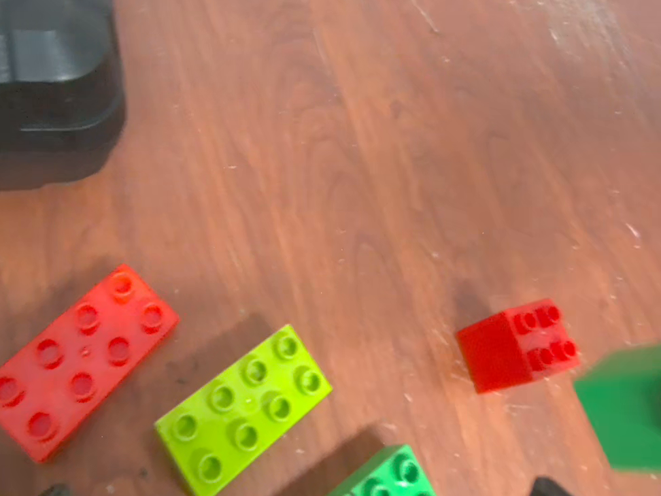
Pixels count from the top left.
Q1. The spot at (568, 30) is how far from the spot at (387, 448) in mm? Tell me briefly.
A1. roughly 393 mm

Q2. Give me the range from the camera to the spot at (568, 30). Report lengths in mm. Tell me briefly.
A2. Maybe 423 mm.

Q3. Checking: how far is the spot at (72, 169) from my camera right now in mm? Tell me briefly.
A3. Approximately 183 mm.

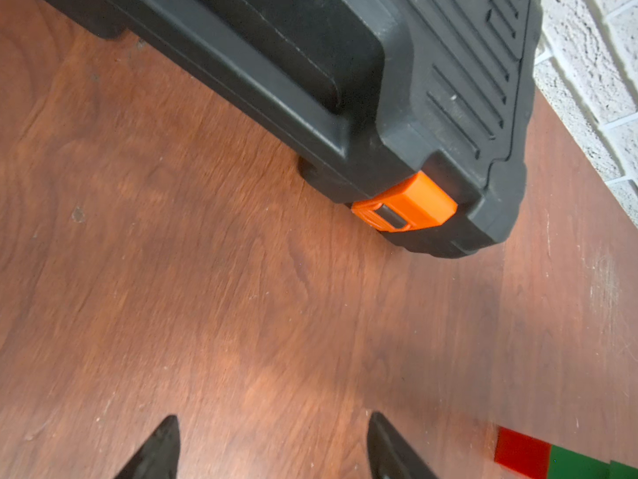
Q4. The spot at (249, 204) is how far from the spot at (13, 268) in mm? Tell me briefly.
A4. roughly 115 mm

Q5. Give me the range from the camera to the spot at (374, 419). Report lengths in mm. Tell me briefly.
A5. Maybe 91 mm.

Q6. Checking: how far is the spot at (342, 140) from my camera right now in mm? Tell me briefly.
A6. Approximately 156 mm.

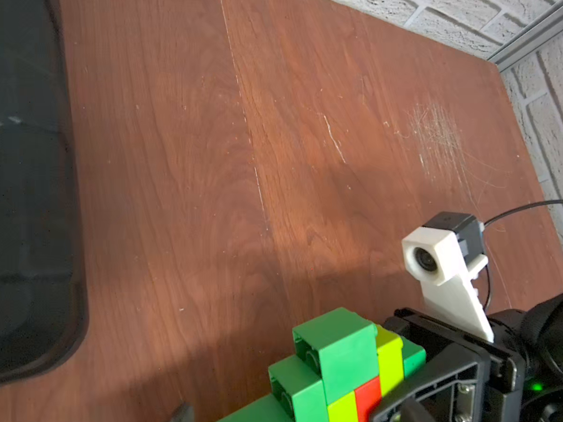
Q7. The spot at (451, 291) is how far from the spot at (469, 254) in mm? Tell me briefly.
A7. roughly 28 mm

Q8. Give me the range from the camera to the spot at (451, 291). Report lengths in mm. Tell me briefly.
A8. Maybe 216 mm.

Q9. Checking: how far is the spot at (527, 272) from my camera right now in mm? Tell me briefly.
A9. Approximately 452 mm.

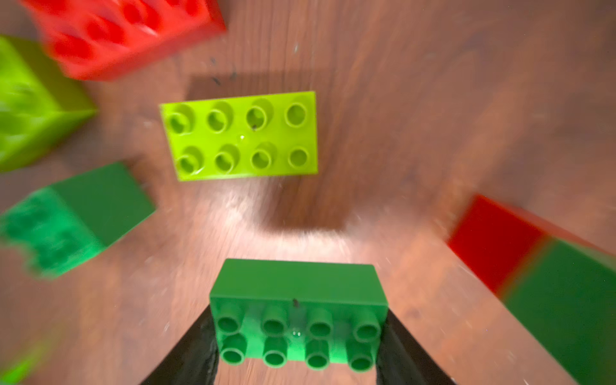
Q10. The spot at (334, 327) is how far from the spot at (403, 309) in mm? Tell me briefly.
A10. roughly 96 mm

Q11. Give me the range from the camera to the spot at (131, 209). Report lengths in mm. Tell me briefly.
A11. Maybe 109 mm.

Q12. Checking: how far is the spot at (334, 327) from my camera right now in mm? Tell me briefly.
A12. Approximately 78 mm.

